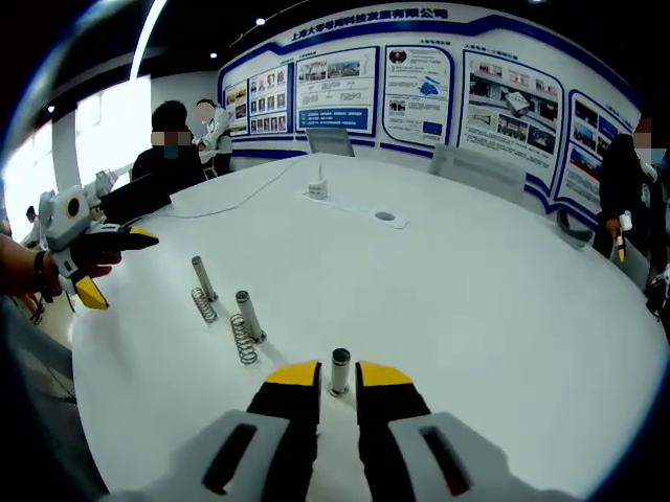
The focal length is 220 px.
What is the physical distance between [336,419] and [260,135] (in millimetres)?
3829

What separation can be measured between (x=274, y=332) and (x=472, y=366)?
0.195 metres

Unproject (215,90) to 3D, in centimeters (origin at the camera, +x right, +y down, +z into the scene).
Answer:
(-265.6, -362.0, 312.7)

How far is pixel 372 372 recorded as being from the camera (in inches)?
3.70

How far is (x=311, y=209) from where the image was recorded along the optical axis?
1.457 ft

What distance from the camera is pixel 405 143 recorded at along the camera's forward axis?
1855 mm

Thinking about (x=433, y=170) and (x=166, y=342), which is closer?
(x=166, y=342)

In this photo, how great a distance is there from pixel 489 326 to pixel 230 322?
0.923 ft

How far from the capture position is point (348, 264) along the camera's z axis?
0.966 ft

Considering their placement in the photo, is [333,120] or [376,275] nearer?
[376,275]

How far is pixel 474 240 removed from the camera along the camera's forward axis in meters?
0.372

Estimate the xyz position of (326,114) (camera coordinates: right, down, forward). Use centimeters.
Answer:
(-15.2, -170.0, 219.6)

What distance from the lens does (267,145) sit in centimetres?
305.8

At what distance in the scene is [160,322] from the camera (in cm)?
18.7

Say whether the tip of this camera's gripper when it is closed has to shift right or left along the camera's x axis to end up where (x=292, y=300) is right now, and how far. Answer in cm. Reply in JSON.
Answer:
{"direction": "left", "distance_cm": 5.5}

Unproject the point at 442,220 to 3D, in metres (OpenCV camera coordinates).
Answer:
(0.223, -0.084, 0.437)

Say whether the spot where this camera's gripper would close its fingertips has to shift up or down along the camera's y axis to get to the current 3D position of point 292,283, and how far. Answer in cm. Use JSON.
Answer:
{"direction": "up", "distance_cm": 3.2}

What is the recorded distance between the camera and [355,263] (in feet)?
0.973

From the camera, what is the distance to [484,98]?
3.819ft

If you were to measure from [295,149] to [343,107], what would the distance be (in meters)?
0.992

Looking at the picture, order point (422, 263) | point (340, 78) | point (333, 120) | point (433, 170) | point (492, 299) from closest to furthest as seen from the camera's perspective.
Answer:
1. point (492, 299)
2. point (422, 263)
3. point (433, 170)
4. point (340, 78)
5. point (333, 120)

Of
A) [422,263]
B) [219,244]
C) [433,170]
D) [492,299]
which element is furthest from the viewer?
[433,170]

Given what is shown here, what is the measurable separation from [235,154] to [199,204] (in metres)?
4.175

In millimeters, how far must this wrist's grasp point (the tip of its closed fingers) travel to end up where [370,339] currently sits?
77

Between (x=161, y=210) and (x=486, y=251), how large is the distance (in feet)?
2.619

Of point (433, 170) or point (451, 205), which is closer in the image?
point (451, 205)

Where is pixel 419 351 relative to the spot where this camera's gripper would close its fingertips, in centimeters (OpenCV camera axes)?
(7.1, 2.5, 5.9)
